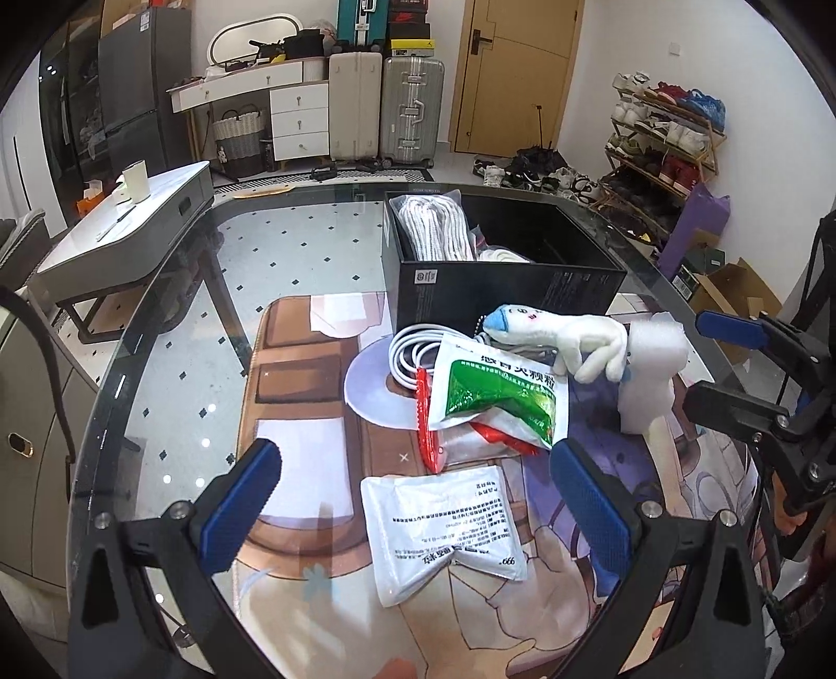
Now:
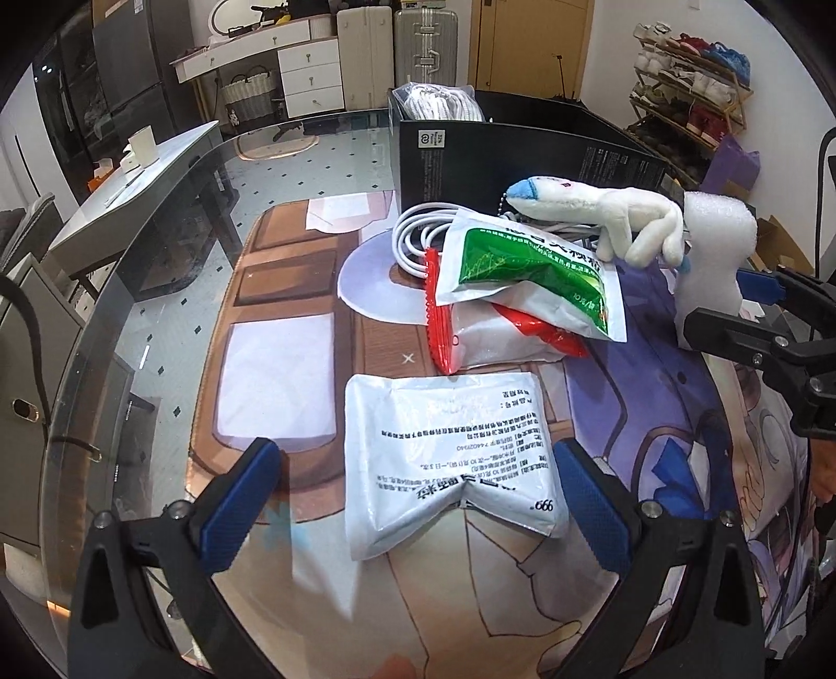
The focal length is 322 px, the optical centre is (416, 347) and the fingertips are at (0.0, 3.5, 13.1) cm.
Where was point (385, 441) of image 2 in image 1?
[396, 526]
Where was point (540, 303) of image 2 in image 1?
[503, 421]
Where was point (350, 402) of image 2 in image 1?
[366, 498]
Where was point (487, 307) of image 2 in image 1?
[465, 424]
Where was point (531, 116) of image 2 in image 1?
[509, 222]
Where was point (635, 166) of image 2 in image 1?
[595, 280]
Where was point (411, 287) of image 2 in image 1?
[404, 395]
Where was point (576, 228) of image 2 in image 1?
[537, 348]
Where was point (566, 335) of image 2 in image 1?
[521, 442]
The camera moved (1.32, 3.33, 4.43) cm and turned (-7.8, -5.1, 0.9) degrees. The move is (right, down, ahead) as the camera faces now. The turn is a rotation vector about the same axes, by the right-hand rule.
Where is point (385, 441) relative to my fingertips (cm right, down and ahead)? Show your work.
Match in image 1: (396, 526)
Lens distortion: too large to triangulate
Depth ≈ 10.5 cm
Right of the camera = (x - centre x) · depth / focal length = (385 - 416) · 10.5 / 322 = -1.0 cm
Down from the camera = (y - centre y) · depth / focal length = (441 - 347) · 10.5 / 322 = 3.1 cm
Offset = (right, down, depth) - fingertips = (-1.0, 3.1, 10.5) - (0.0, 3.5, 13.1) = (-1.0, -0.4, -2.6) cm
Is that point where the fingertips would close? yes
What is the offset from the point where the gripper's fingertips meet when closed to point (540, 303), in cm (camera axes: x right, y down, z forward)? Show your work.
Match in image 1: (503, 421)
Lens distortion: too large to triangulate
Depth ≈ 11.6 cm
Right of the camera ≈ 4.7 cm
Down from the camera ≈ -1.7 cm
Offset = (right, down, depth) - fingertips = (4.7, -1.7, 11.6) - (0.0, 3.5, 13.1) = (4.7, -5.2, -1.5) cm
Is that point where the fingertips would close? no
